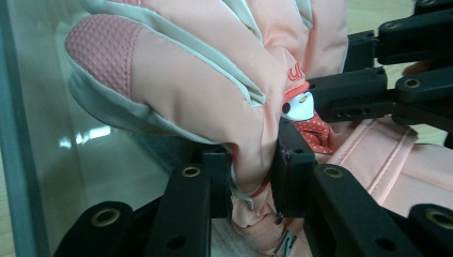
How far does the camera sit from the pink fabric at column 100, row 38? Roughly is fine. It's about 3 inches away.
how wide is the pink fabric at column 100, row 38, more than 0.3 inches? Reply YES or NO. YES
